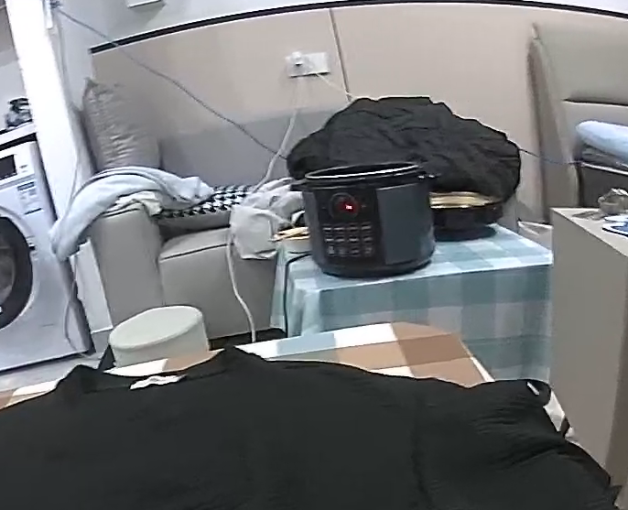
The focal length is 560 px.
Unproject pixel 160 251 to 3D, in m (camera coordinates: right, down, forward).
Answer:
(-0.545, -0.025, 1.981)

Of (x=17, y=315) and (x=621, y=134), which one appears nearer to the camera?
(x=17, y=315)

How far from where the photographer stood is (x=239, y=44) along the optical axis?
9.348 feet

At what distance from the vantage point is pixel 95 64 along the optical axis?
2.683 m

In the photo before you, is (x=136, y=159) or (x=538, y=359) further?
(x=136, y=159)

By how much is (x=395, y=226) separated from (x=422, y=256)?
0.103 meters

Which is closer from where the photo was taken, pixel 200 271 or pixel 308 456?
pixel 308 456

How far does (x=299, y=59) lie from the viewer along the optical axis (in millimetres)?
2927

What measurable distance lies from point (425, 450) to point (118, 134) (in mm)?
2134

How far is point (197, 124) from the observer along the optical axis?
2.811 m

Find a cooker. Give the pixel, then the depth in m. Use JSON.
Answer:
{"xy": [363, 222], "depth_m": 1.238}

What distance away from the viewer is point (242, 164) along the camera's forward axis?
9.242ft

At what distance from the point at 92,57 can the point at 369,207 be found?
2.084 meters

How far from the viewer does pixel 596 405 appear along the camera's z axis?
2.914ft

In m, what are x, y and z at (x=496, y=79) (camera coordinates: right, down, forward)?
(1.087, -1.102, 3.135)

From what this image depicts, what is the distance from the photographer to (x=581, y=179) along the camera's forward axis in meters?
2.868

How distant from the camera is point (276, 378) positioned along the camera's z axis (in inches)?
21.20

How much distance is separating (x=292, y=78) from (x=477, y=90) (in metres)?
1.065
